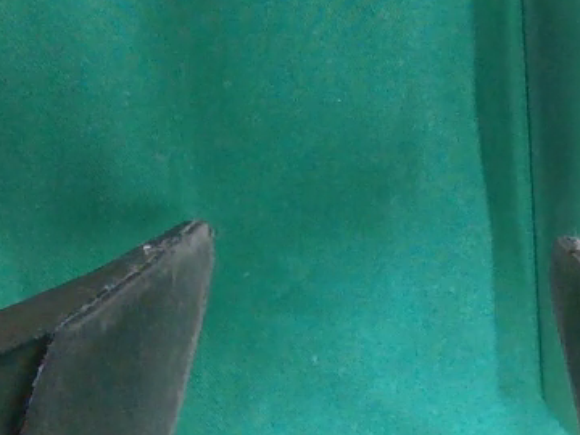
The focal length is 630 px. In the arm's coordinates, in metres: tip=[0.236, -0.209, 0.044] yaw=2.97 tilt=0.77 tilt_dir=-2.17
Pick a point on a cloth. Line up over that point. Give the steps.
Cloth: pixel (157, 2)
Spot straight below the gripper: (337, 214)
Offset right in the image ≈ -0.046 m
Offset up in the image ≈ 0.056 m
Image right, in the arm's axes = (cos(yaw), sin(yaw)) = (cos(2.97), sin(2.97)) = (-0.985, 0.171)
Image up, in the arm's axes = (-sin(yaw), cos(yaw)) = (-0.171, -0.985)
Move = offset right · image right + offset up · image up = -0.046 · (-0.985, 0.171) + 0.056 · (-0.171, -0.985) = (0.036, -0.063) m
Target = tip + move = (0.236, -0.209) + (0.036, -0.063) = (0.272, -0.272) m
Distance to move = √(0.036² + (-0.063)²) = 0.073 m
Lined up already (within 0.02 m)? 0.073 ≥ 0.02, so no
